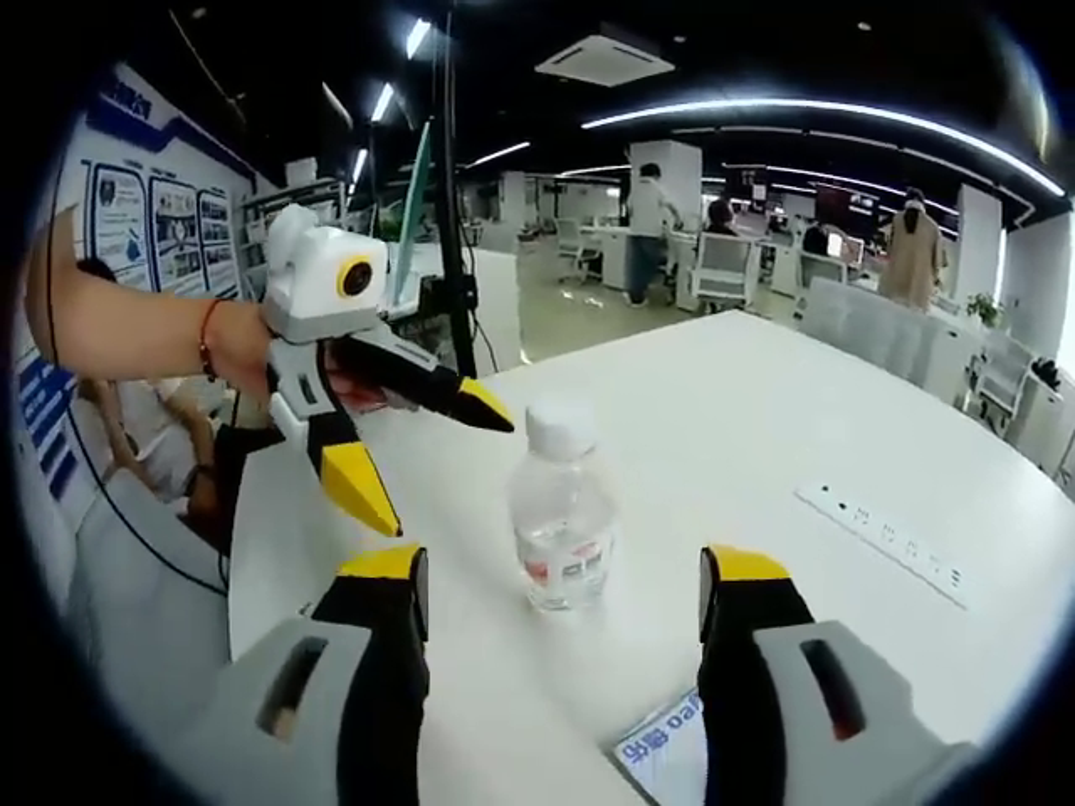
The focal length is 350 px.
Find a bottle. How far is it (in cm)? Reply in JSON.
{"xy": [561, 504], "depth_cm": 15.9}
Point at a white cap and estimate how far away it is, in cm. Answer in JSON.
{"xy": [561, 429], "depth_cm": 14.5}
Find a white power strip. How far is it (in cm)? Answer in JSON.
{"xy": [833, 504], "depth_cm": 28.8}
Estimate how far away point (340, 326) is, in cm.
18.7
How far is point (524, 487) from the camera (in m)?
0.17
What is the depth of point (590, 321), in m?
3.21
